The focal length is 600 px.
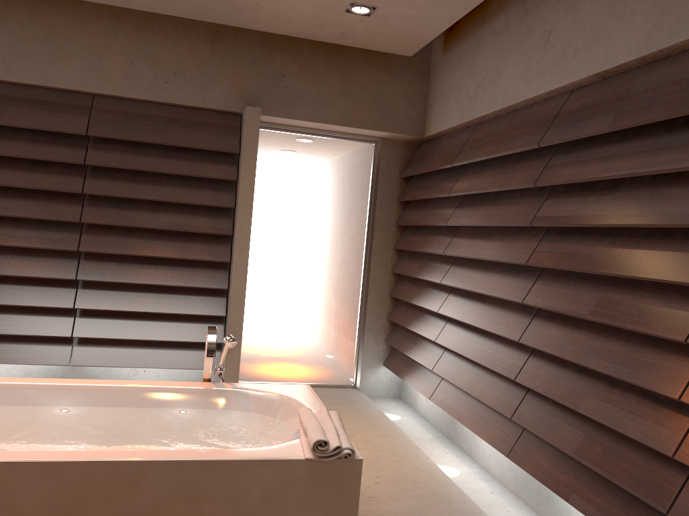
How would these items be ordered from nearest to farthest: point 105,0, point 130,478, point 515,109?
point 130,478
point 515,109
point 105,0

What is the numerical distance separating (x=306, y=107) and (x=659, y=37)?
2.52 m

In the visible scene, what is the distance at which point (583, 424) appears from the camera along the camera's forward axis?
8.10ft

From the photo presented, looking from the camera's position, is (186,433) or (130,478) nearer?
(130,478)

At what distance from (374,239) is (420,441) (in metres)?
1.62

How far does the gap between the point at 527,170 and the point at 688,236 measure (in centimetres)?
106

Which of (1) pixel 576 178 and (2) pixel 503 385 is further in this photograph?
(2) pixel 503 385

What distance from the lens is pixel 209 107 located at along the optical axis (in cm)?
411

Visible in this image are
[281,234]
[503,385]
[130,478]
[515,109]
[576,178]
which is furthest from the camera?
[281,234]

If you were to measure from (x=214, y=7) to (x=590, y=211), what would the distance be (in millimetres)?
2483

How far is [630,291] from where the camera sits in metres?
2.28

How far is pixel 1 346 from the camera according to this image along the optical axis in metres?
3.85

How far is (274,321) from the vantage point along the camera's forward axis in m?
4.59

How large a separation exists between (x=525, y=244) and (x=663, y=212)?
93cm

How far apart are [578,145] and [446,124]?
59.9 inches

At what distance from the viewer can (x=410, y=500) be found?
2775 mm

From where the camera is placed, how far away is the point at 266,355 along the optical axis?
460 centimetres

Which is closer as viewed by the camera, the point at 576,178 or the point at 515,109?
the point at 576,178

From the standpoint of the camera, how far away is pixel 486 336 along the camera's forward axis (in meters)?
3.33

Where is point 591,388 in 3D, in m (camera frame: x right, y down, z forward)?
(1.00, 0.53, 2.42)

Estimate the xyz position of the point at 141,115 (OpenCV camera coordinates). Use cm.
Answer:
(-137, -96, 403)

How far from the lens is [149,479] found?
1.74 metres

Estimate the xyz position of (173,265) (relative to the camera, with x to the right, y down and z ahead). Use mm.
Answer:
(-1179, 49, 4107)
